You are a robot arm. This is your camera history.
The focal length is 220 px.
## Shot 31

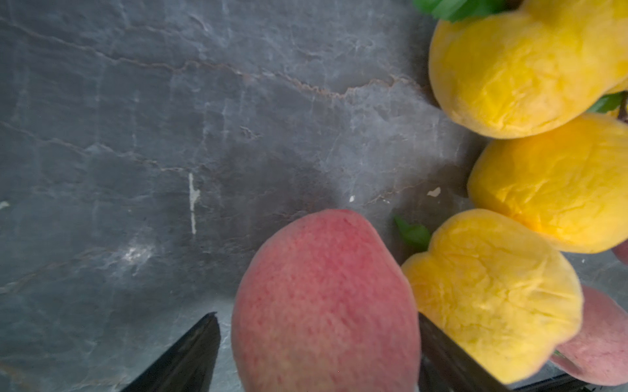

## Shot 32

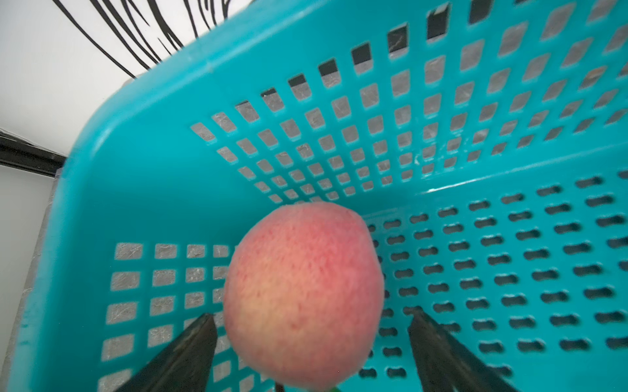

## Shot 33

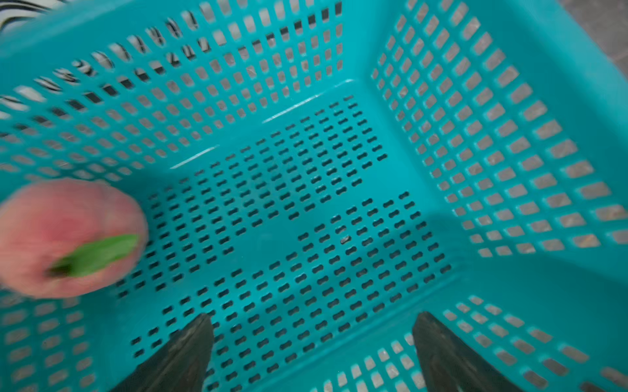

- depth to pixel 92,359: 0.150 m
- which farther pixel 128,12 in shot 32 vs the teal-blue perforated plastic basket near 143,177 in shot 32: pixel 128,12 in shot 32
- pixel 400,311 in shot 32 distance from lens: 0.118 m
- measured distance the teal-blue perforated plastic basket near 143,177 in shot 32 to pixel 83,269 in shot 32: 0.035 m
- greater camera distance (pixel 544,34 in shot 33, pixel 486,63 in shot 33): pixel 486,63 in shot 33
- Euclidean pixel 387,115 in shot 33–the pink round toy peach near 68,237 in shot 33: 0.242 m
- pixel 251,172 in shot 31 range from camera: 0.104 m
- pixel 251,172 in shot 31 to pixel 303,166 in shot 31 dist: 0.026 m
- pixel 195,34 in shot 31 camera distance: 0.086 m
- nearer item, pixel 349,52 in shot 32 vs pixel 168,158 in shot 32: pixel 349,52 in shot 32
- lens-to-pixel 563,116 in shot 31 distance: 0.090 m
